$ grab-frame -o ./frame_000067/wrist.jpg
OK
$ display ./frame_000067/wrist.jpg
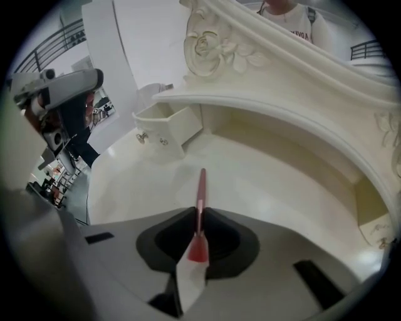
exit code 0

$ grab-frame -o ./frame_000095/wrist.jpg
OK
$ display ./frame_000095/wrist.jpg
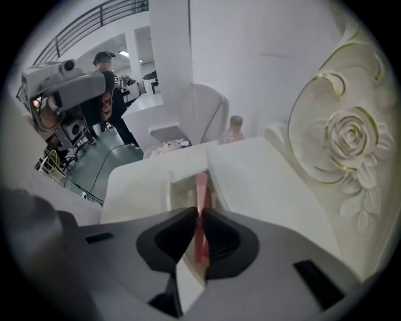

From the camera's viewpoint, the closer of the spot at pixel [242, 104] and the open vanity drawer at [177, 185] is the open vanity drawer at [177, 185].
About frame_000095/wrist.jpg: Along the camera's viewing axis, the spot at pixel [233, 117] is 0.21 m out.
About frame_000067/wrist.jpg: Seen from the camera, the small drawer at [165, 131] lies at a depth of 0.13 m.
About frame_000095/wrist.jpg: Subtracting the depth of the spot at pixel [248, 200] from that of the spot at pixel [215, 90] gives 0.23 m.
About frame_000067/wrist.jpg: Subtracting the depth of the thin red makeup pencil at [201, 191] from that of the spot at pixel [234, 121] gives 0.11 m.
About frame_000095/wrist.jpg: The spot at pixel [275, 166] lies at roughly 0.13 m from the camera.
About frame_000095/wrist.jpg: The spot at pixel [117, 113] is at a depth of 0.95 m.
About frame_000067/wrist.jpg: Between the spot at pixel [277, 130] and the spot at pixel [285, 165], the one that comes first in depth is the spot at pixel [285, 165].
